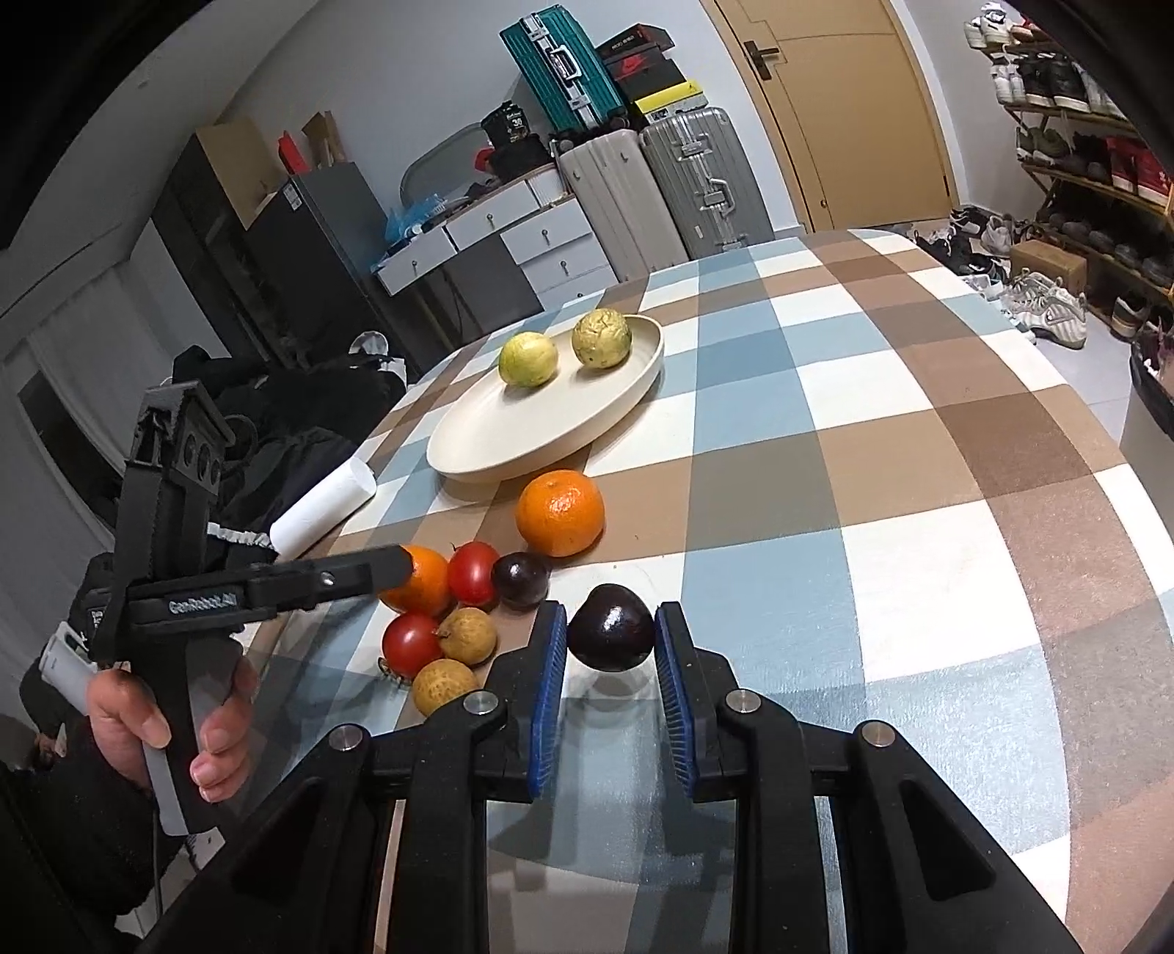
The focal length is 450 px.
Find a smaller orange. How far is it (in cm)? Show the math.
Pixel: (560, 505)
Opposite edges: (515, 513), (604, 513)
Size in pixels = 604 - 515 = 89 px
Real size ≈ 4.1 cm
Depth = focal length · real size / size in pixels = 450 · 4.1 / 89 = 20.7 cm
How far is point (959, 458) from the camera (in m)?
0.151
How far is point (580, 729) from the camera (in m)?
0.146
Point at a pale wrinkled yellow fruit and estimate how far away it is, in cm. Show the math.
Pixel: (601, 339)
Opposite edges: (571, 338), (631, 338)
Size in pixels = 631 - 571 = 60 px
Real size ≈ 4.5 cm
Depth = focal length · real size / size in pixels = 450 · 4.5 / 60 = 33.8 cm
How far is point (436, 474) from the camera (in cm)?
35.4
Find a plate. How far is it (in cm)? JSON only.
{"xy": [499, 432], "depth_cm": 34.6}
